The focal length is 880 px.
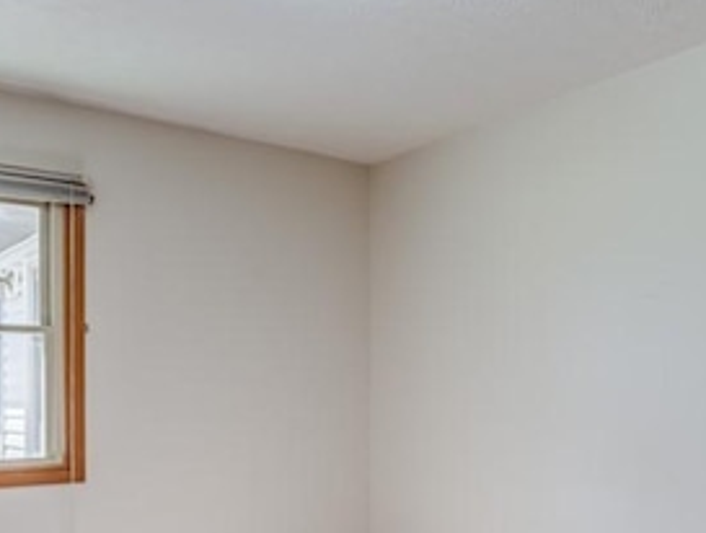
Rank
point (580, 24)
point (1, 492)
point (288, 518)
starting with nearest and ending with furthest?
1. point (580, 24)
2. point (1, 492)
3. point (288, 518)

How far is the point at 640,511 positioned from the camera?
3171mm

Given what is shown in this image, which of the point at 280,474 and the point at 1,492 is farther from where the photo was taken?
the point at 280,474

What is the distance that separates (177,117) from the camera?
424 cm

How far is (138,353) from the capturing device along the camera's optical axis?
163 inches

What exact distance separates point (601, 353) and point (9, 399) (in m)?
2.49

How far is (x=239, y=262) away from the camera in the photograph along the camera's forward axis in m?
4.45

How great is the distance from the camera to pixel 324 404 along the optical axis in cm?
464

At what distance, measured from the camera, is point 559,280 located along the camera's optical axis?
3660 mm

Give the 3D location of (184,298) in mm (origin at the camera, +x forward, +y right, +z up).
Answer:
(4281, -764, -169)

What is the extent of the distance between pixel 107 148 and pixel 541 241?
1.95 meters

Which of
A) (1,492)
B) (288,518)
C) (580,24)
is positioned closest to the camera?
(580,24)

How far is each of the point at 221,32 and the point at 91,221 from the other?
1255 millimetres

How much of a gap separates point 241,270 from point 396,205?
0.88m

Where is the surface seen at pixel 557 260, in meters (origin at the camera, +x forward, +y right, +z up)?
(3.68, 0.87, 0.02)

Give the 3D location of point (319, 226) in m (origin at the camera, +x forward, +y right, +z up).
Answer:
(4.74, -0.16, 0.19)

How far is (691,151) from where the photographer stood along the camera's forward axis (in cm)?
316

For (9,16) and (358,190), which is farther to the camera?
(358,190)

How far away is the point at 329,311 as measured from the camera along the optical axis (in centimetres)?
472

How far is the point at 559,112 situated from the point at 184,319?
1.94 m

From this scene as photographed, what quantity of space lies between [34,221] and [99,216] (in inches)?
10.2

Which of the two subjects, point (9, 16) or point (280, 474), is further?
point (280, 474)

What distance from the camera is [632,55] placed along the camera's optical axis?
3.28 meters
